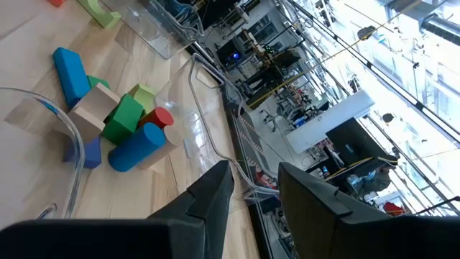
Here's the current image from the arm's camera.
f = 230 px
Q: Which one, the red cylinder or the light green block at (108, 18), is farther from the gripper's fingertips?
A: the light green block
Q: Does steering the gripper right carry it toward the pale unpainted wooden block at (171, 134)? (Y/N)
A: N
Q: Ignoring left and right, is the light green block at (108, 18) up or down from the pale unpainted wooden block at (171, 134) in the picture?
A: up
